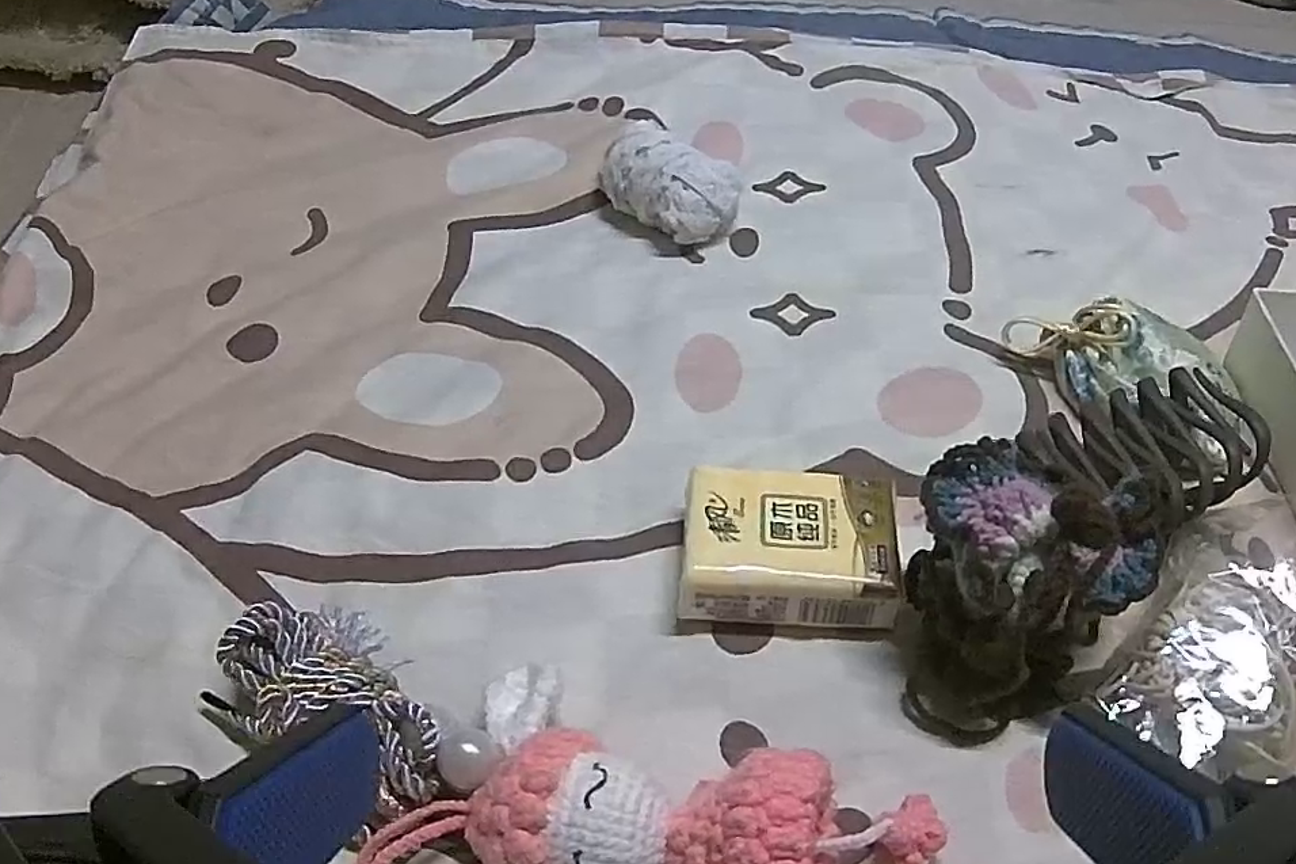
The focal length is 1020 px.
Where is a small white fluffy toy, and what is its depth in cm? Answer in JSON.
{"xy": [658, 177], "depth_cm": 46.7}
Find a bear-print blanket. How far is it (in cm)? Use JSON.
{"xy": [326, 324], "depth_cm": 44.0}
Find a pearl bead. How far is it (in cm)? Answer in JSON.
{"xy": [469, 758], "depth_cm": 28.1}
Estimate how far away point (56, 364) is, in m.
0.406
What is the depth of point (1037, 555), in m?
0.298
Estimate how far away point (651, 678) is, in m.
0.333
